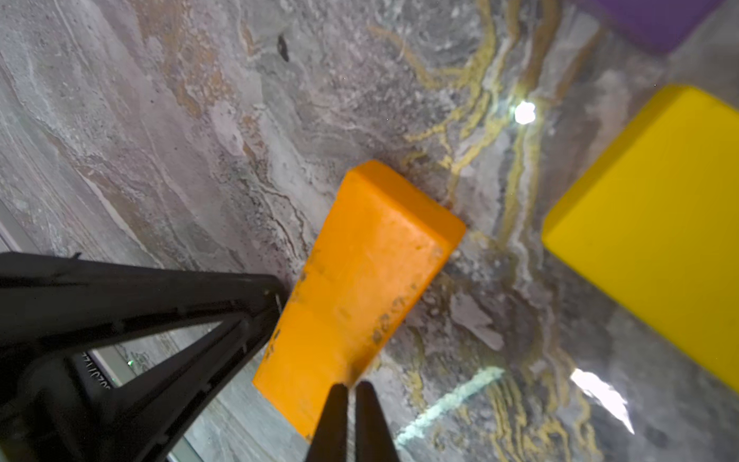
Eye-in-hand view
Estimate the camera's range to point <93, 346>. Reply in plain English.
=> In camera coordinates, point <93, 346> has a depth of 8.2 cm.
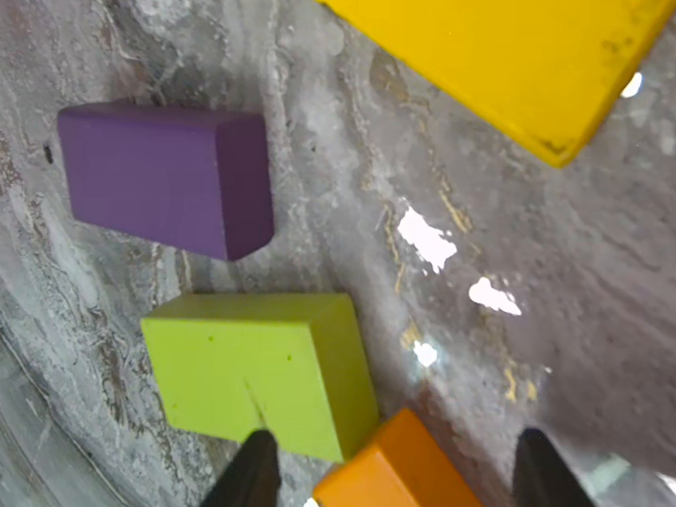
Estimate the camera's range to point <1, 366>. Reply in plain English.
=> In camera coordinates, point <1, 366> has a depth of 26.1 cm.
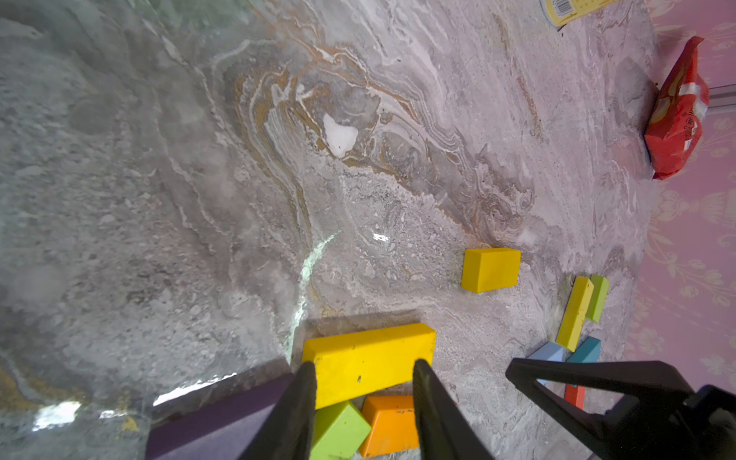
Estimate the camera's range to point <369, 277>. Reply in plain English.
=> In camera coordinates, point <369, 277> has a depth of 16.0 cm.
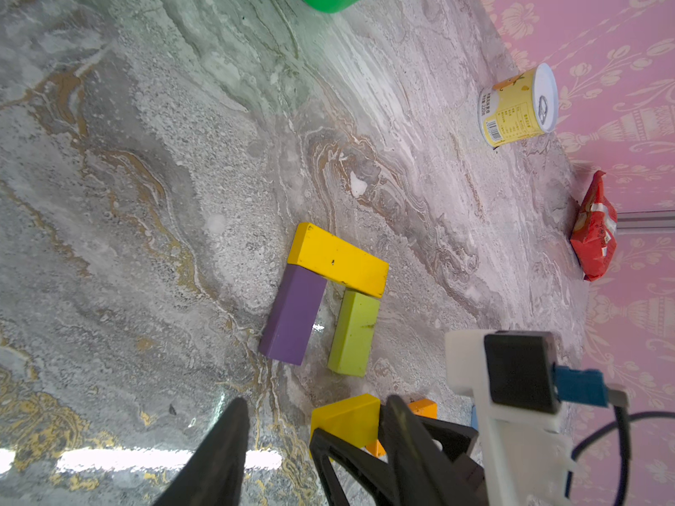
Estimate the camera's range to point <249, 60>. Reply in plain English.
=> In camera coordinates, point <249, 60> has a depth of 18.6 cm.
